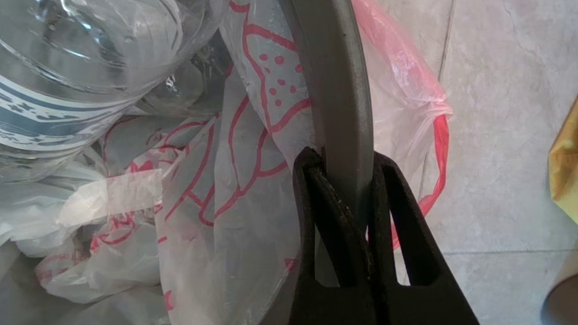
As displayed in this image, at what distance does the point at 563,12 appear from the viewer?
0.379 meters

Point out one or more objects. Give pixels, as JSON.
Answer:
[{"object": "hoop", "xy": [335, 78]}]

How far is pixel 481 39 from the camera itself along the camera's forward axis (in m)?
0.380

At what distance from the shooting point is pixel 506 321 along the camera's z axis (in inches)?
19.83

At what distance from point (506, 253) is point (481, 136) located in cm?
16.6

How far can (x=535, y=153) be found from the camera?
42.9 cm

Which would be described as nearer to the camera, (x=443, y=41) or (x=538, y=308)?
(x=443, y=41)

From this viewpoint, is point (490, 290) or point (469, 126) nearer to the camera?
point (469, 126)

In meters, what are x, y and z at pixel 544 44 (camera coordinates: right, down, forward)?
(0.264, -0.123, 0.388)

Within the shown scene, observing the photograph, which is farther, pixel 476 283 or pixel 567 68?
pixel 476 283

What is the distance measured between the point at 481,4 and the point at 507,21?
34mm

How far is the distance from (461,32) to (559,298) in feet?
1.228

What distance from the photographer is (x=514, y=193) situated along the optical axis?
44.3cm

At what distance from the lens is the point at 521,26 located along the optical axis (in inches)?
14.97

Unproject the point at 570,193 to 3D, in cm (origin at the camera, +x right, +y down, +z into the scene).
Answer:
(31.1, 3.4, 40.8)

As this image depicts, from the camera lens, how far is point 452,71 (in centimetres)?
38.8

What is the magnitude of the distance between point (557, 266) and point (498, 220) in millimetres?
129

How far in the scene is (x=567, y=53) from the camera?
39.4cm
